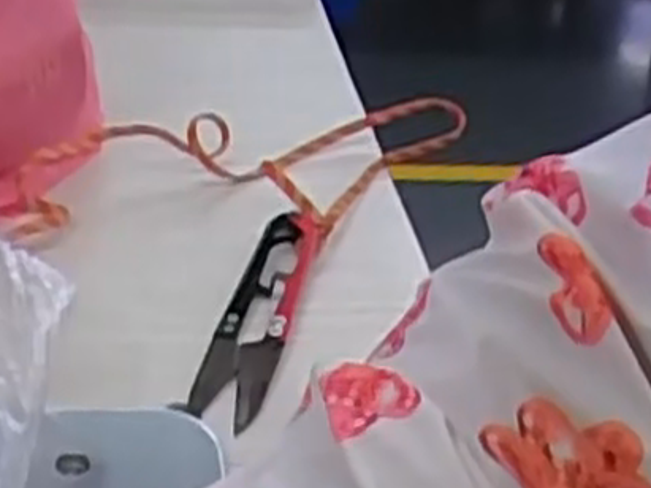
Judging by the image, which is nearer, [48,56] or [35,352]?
[35,352]

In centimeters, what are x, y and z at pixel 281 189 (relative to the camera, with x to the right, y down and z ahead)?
(-1.6, -2.0, 42.9)

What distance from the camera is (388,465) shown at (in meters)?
0.215

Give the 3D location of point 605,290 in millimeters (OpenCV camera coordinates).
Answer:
(57, 10, 249)

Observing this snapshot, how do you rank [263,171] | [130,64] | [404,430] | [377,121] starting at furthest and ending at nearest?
1. [130,64]
2. [377,121]
3. [263,171]
4. [404,430]

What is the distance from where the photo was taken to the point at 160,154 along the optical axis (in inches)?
17.86

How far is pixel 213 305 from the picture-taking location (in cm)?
38.4

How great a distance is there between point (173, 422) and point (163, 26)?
0.311 m

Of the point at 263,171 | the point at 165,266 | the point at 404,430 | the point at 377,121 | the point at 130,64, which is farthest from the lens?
the point at 130,64

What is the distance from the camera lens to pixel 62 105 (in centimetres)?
43.8

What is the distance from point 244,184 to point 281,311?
0.267ft

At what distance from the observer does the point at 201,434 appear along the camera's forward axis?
1.077 ft

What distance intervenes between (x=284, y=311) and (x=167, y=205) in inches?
3.16

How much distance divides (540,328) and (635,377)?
0.071 feet

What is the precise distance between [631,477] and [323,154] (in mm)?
260

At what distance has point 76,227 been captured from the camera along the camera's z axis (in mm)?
414

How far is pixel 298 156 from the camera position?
0.471 metres

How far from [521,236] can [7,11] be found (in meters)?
0.220

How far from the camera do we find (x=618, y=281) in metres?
0.252

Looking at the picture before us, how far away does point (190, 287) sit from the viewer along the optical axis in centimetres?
39.4

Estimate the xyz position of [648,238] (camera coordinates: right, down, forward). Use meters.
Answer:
(0.067, -0.001, 0.253)

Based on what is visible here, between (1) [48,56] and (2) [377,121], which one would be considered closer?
(1) [48,56]

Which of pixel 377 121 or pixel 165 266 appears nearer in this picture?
pixel 165 266
